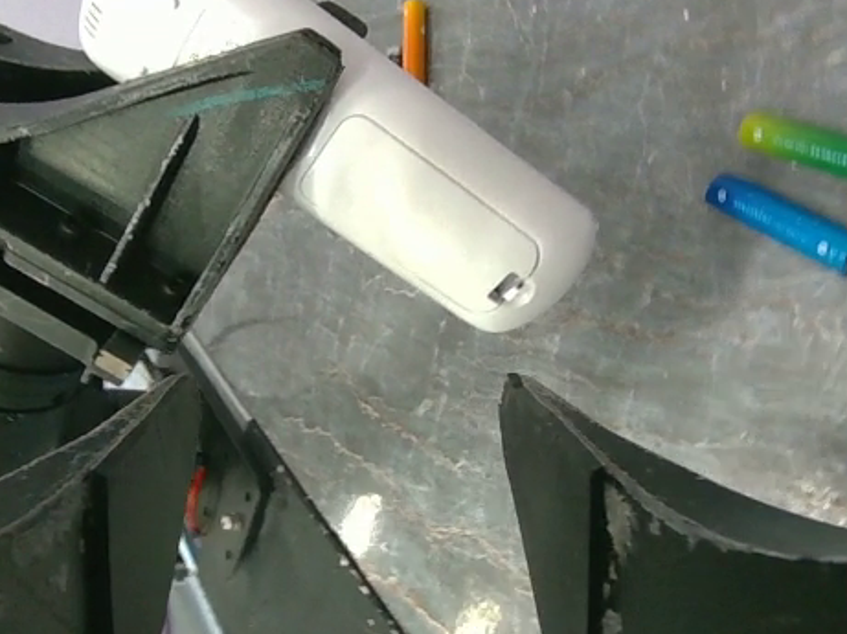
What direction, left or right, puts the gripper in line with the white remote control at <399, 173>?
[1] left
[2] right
2
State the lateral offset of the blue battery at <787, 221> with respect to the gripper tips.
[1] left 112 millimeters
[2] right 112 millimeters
2
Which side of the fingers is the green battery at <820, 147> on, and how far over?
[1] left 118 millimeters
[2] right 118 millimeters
2
